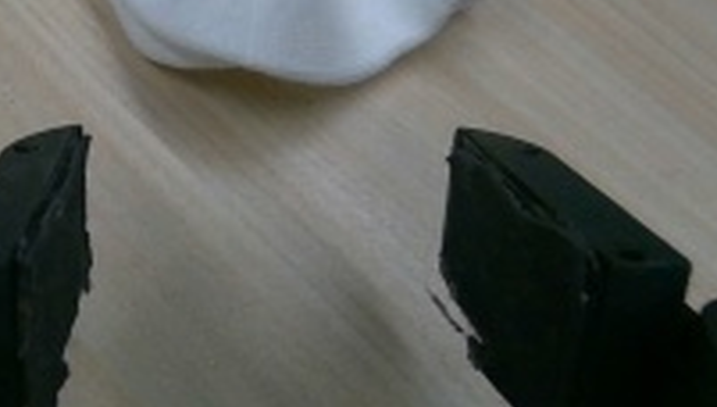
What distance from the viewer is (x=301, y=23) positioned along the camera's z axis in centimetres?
12.9

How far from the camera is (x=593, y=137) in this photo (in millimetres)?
147

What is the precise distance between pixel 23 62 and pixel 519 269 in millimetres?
92

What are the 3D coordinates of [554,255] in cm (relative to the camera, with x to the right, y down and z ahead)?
(1.8, 0.5, 7.9)

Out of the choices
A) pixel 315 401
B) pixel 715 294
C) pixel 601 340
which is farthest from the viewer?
pixel 715 294

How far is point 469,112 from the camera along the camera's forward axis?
0.144 metres

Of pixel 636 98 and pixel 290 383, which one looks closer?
pixel 290 383

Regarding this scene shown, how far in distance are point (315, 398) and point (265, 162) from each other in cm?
3.9

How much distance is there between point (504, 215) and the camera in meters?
0.086

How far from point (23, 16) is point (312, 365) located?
8.0cm

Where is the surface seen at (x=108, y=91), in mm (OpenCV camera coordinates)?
(-44, -20, 130)

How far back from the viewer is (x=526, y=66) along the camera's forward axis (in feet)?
0.493

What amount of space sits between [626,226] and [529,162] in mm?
14

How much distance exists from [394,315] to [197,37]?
54 millimetres

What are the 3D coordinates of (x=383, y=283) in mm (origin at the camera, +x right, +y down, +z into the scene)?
(3, 13, 129)

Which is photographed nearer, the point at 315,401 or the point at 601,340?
the point at 601,340

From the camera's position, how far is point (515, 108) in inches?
5.76

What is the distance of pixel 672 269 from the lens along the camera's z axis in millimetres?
74

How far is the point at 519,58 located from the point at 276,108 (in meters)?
0.047

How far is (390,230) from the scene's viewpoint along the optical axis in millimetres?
132

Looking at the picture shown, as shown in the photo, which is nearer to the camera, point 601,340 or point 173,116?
point 601,340

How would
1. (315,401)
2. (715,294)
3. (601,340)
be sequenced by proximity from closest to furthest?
(601,340)
(315,401)
(715,294)

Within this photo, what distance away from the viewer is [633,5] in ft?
0.528
